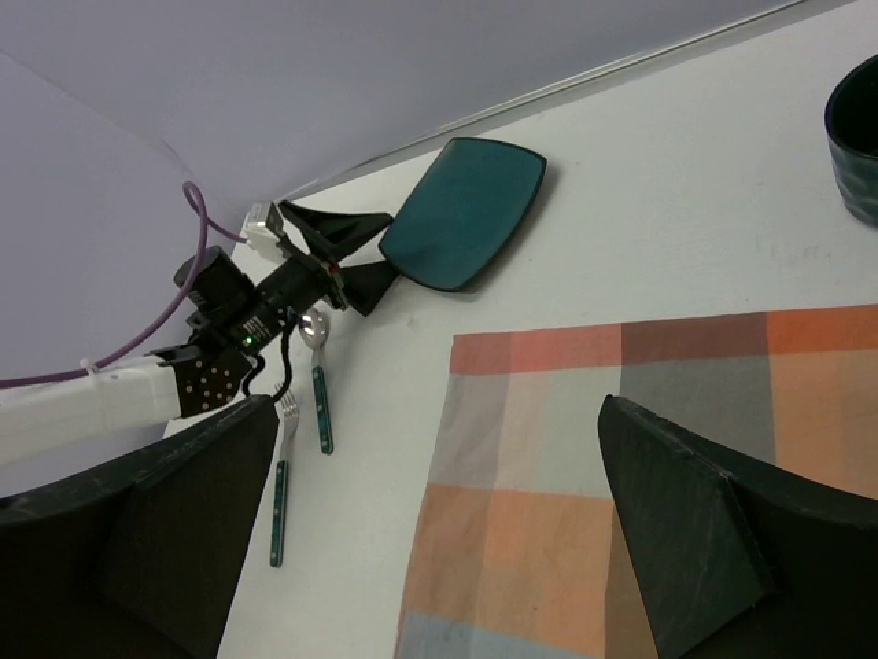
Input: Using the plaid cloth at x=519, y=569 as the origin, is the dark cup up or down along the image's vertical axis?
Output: up
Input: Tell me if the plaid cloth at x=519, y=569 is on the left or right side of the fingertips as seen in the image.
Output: right
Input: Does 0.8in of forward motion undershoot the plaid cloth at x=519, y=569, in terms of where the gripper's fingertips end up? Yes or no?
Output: yes
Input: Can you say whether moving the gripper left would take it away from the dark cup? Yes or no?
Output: yes
